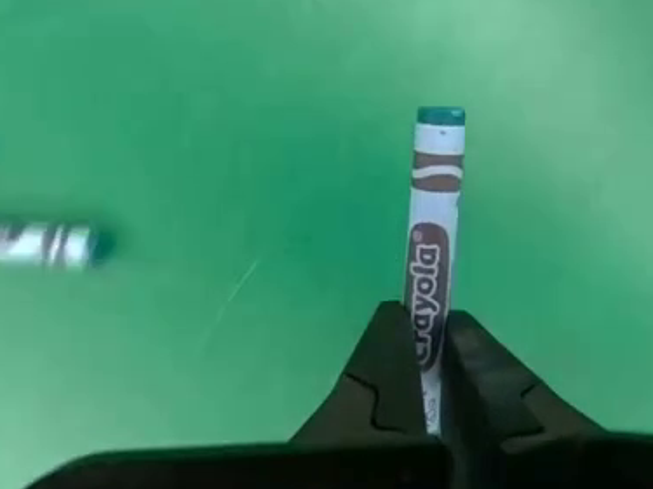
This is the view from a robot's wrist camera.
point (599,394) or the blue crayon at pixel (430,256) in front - The blue crayon at pixel (430,256)
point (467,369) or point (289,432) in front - Point (467,369)
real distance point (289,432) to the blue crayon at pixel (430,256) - 3.6 inches
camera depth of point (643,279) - 5.7 inches
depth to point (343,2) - 5.7 inches
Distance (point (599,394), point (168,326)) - 4.8 inches
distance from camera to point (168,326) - 6.4 inches
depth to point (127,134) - 6.1 inches
